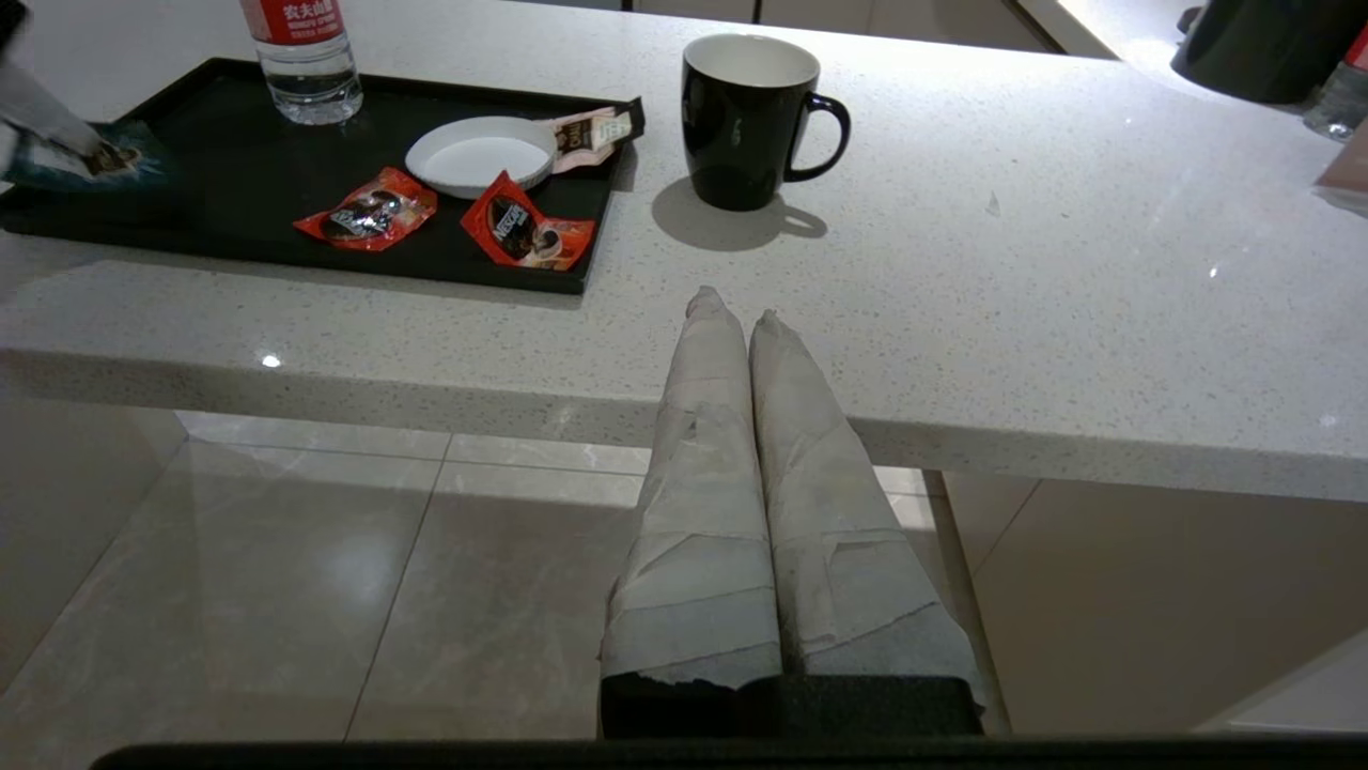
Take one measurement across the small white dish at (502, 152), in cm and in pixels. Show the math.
True size ≈ 9.6 cm
Edges: (410, 170), (554, 143)
Size in the image = sqrt((554 - 410)^2 + (170 - 143)^2) = 147 px
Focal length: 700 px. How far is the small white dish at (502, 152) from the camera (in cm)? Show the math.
Distance = focal length * true size / size in the image = 700 * 9.6 / 147 = 45.7 cm
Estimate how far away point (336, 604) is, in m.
1.11
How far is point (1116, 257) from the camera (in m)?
0.47
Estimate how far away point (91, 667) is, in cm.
102.2
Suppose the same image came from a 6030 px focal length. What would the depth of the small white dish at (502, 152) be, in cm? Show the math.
Distance = focal length * true size / size in the image = 6030 * 9.6 / 147 = 393.8 cm
